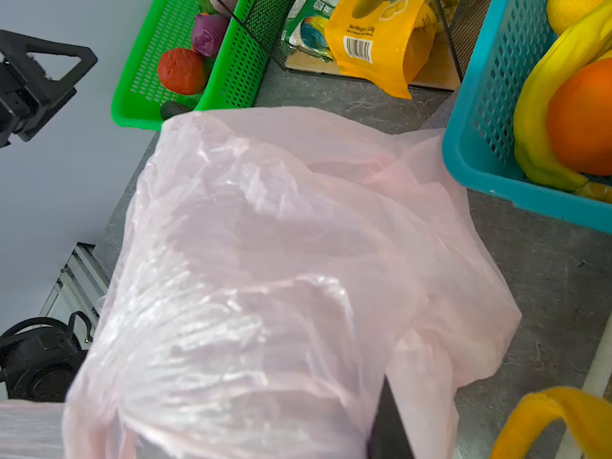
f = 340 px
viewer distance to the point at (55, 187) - 69.5 centimeters
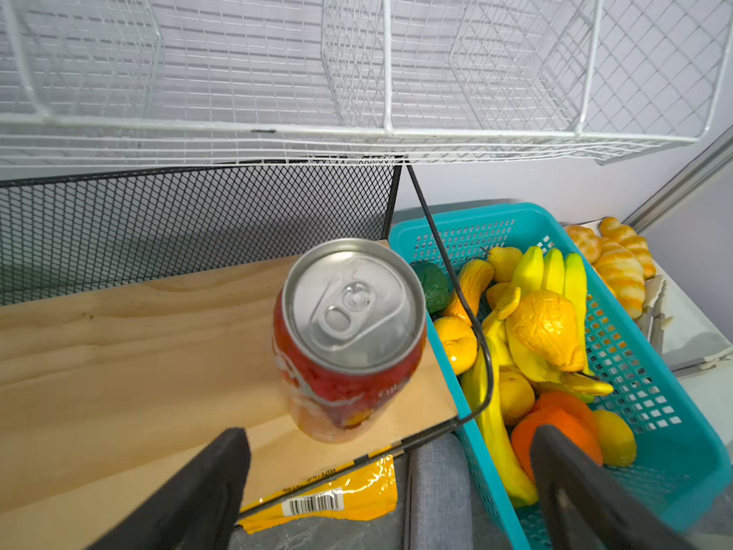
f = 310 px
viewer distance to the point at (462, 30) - 25.8 centimeters
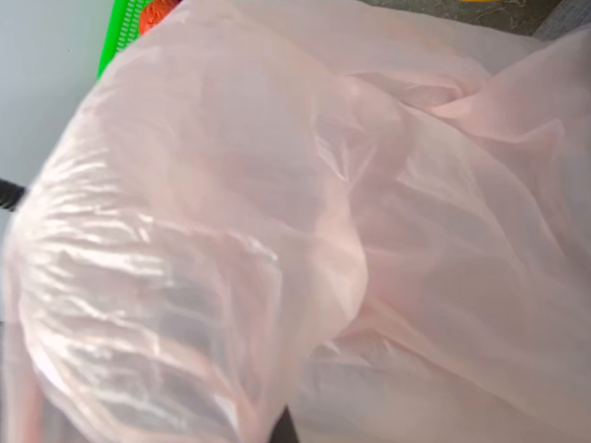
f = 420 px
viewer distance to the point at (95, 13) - 60.2 centimeters
